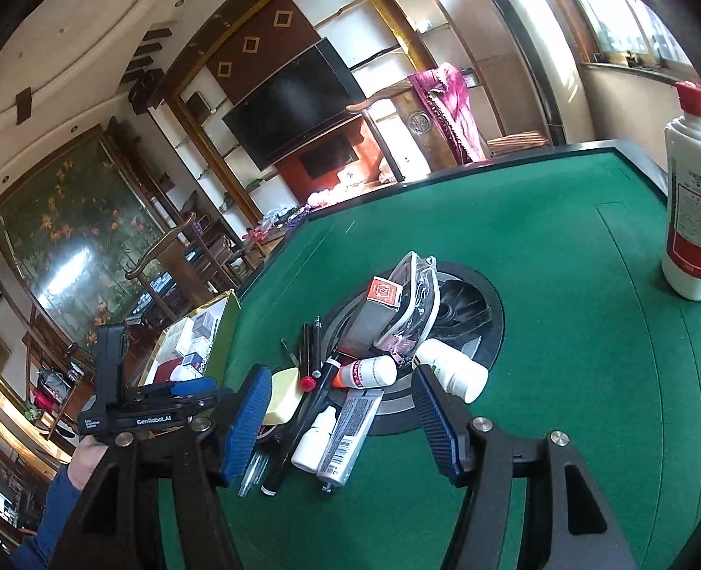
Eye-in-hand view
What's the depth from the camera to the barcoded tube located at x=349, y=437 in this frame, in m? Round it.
approximately 0.21 m
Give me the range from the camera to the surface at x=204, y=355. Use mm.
approximately 433 mm
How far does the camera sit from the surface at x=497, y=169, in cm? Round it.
approximately 47 cm
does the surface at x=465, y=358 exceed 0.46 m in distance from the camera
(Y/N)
N
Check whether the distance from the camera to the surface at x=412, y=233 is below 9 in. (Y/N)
N
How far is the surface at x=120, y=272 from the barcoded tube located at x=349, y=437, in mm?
approximately 3325 mm
